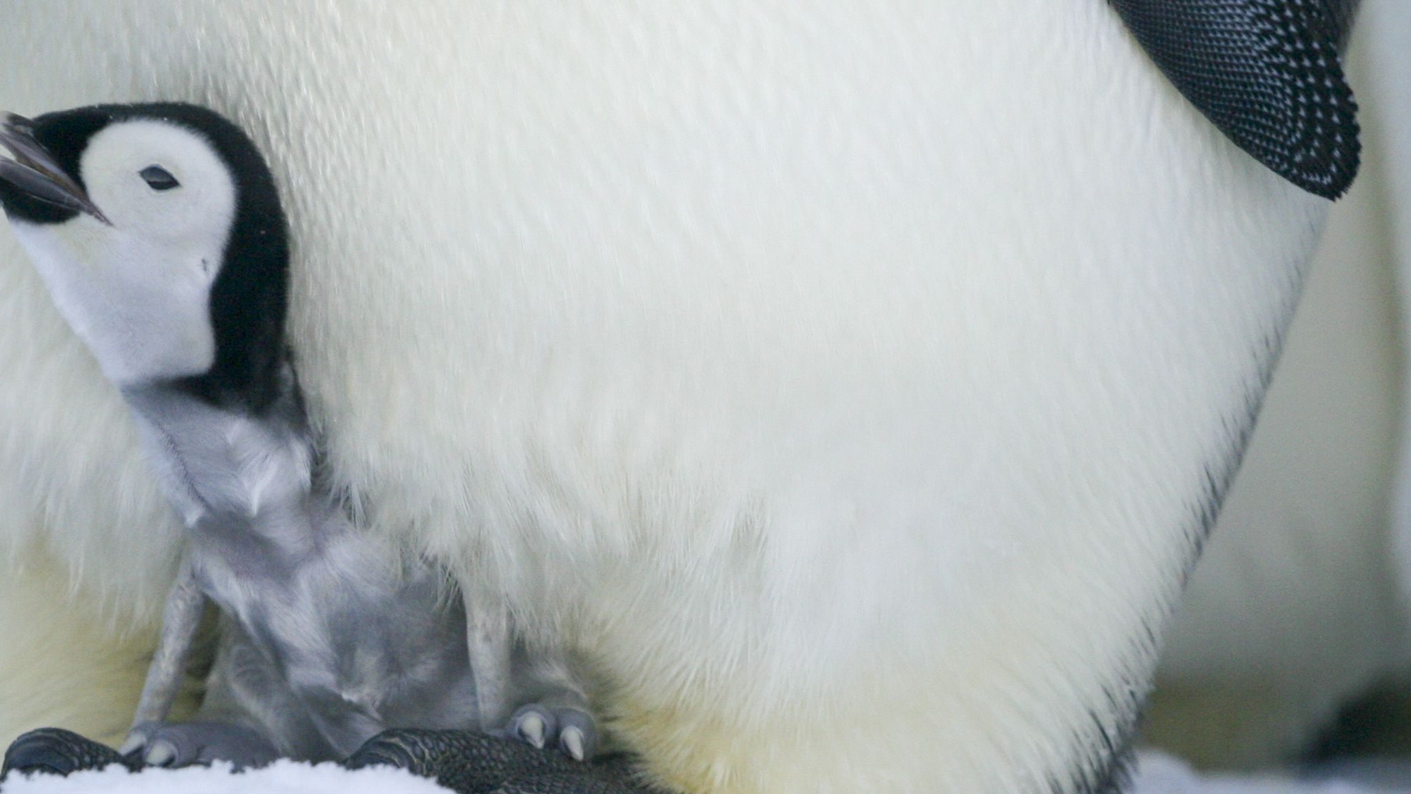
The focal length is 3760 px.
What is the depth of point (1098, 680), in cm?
69.1
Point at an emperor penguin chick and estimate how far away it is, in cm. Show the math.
Position in the image: (246, 458)
Opposite edges: (67, 114), (389, 726)
Span in the image = √((389 - 67)² + (726 - 114)²) = 692 px
Physical span ≈ 12.5 cm
Depth = focal length × physical span / span in the image = 3760 × 12.5 / 692 = 67.9 cm
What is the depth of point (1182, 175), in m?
0.673
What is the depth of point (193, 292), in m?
0.657
